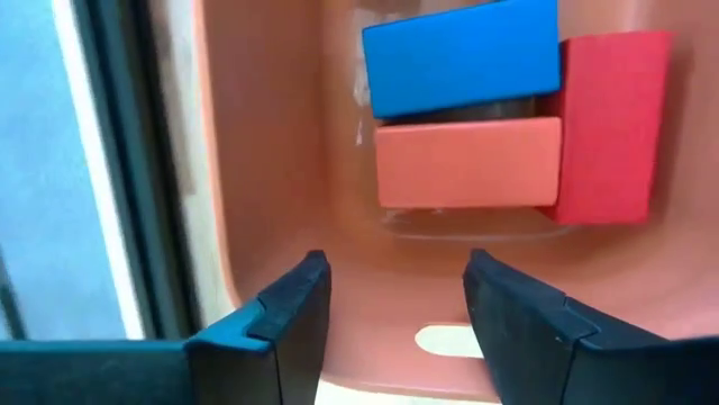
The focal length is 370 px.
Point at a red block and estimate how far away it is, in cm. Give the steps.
Pixel: (608, 102)
Endpoints: (586, 223), (610, 34)
Size in the image = √((610 - 586)² + (223 - 34)²) = 191 px
Actual size ≈ 5.7 cm
Distance from the camera = focal length × actual size / size in the image = 370 × 5.7 / 191 = 11.0 cm
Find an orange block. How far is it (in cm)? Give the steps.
Pixel: (461, 164)
Endpoints: (378, 170), (560, 160)
Size in the image = √((560 - 378)² + (170 - 160)²) = 182 px
Actual size ≈ 5.7 cm
Distance from the camera = focal length × actual size / size in the image = 370 × 5.7 / 182 = 11.6 cm
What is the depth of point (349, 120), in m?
0.156
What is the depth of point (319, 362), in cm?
8.6
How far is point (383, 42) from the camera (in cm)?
11.5
